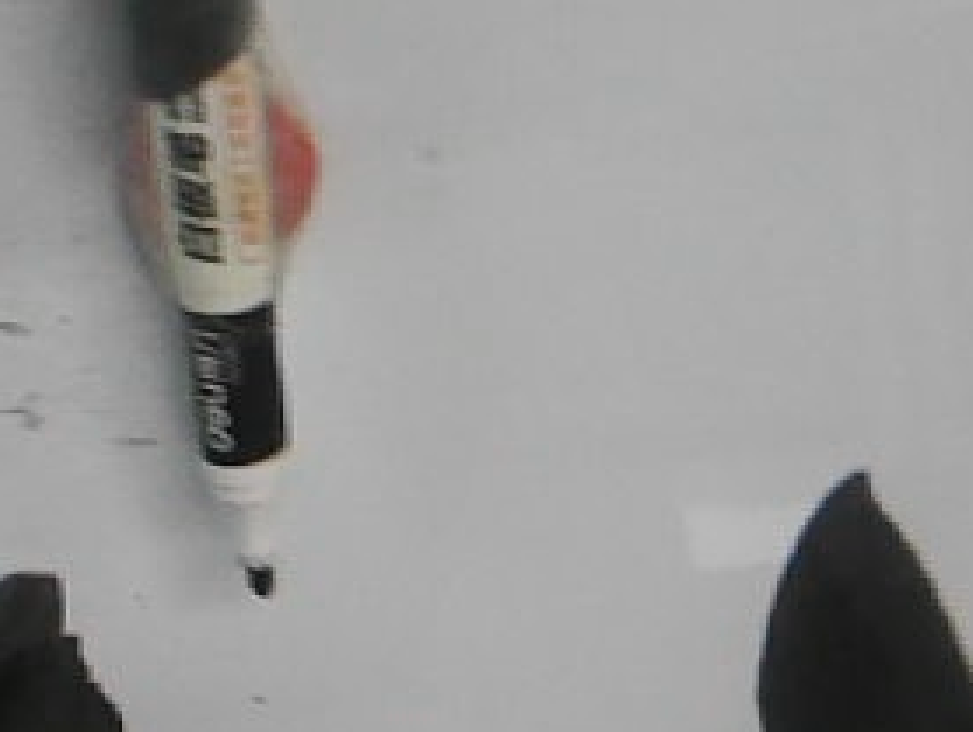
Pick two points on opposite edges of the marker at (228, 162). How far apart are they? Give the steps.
Physical span: about 1.8 cm
Edges: (150, 172), (271, 157)
Span in pixels = sqrt((271 - 150)^2 + (172 - 157)^2) = 122 px
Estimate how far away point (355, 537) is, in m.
0.31
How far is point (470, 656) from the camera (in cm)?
32.5
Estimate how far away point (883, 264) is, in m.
0.29
